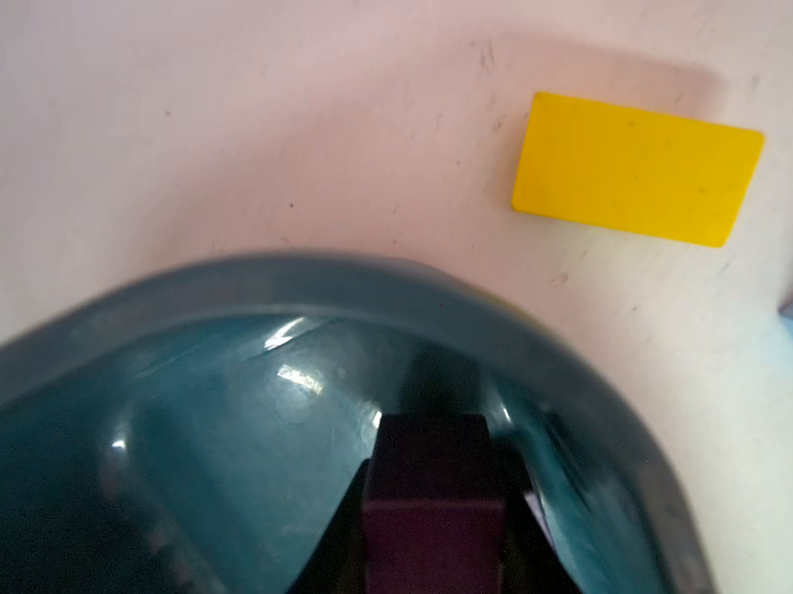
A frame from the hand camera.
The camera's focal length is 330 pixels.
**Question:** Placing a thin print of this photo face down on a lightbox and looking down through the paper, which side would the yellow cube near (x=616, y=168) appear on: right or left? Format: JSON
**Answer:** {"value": "left"}

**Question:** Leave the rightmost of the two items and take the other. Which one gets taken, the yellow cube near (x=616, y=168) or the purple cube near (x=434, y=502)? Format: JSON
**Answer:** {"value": "the purple cube"}

